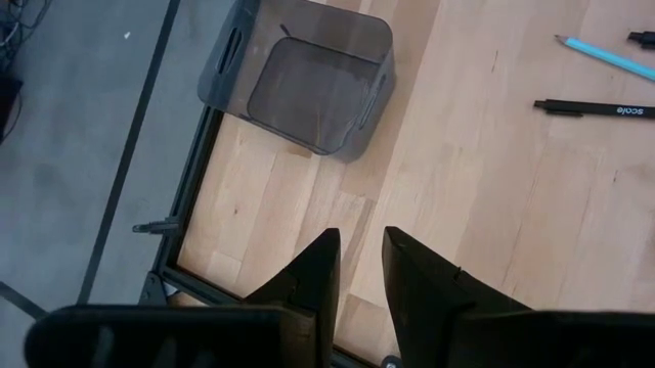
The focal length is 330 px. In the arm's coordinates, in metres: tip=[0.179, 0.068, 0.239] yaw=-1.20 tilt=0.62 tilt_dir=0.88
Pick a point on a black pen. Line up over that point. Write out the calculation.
Black pen: pixel (558, 107)
Going straight down, the gripper lands at: (420, 247)
Error right in the picture ≈ 0.134 m
Error up in the picture ≈ 0.128 m
Picture right, in the arm's axes = (cos(yaw), sin(yaw)) = (cos(-1.20), sin(-1.20)) = (0.362, -0.932)
Picture up, in the arm's axes = (-sin(yaw), cos(yaw)) = (0.932, 0.362)
Move = error right * picture right + error up * picture up = 0.134 * (0.362, -0.932) + 0.128 * (0.932, 0.362) = (0.168, -0.079) m
Target = tip + move = (0.179, 0.068) + (0.168, -0.079) = (0.347, -0.011) m
Length of the move = sqrt(0.168^2 + (-0.079)^2) = 0.186 m
Already lined up (within 0.02 m)? 0.186 >= 0.02, so no
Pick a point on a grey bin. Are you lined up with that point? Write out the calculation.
Grey bin: pixel (299, 76)
Going straight down, the gripper lands at: (420, 247)
Error right in the picture ≈ -0.136 m
Error up in the picture ≈ 0.213 m
Picture right, in the arm's axes = (cos(yaw), sin(yaw)) = (cos(-1.20), sin(-1.20)) = (0.362, -0.932)
Picture up, in the arm's axes = (-sin(yaw), cos(yaw)) = (0.932, 0.362)
Move = error right * picture right + error up * picture up = -0.136 * (0.362, -0.932) + 0.213 * (0.932, 0.362) = (0.149, 0.204) m
Target = tip + move = (0.179, 0.068) + (0.149, 0.204) = (0.328, 0.272) m
Length of the move = sqrt(0.149^2 + 0.204^2) = 0.253 m
Lined up (within 0.02 m)? 0.253 >= 0.02, so no
